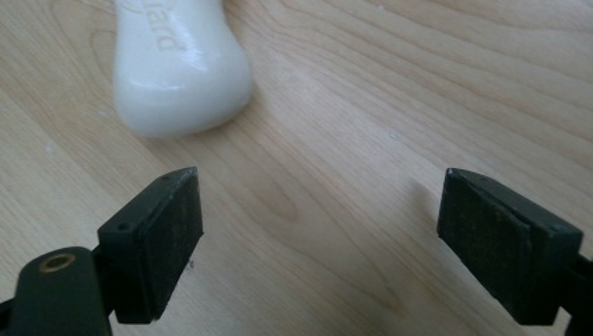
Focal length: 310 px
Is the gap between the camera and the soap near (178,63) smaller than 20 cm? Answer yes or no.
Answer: Yes
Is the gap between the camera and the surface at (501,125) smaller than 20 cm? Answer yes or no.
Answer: Yes
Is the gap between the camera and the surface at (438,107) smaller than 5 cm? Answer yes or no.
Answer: No
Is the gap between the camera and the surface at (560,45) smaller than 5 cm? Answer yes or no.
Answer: No
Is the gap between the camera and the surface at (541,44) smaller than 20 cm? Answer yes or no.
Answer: Yes
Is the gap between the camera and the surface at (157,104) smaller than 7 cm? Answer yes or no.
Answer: No
